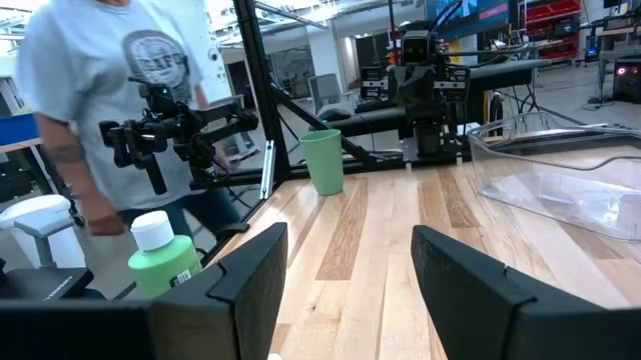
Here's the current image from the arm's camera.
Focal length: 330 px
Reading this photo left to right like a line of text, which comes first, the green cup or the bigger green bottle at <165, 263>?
the bigger green bottle
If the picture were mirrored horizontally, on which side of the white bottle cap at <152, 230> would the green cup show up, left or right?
left
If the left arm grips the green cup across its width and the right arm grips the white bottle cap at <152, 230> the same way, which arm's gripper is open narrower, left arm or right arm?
right arm
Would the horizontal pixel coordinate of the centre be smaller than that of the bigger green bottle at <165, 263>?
no
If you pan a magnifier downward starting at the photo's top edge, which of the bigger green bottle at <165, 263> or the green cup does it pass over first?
the green cup
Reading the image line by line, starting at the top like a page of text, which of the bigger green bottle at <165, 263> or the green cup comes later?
the bigger green bottle
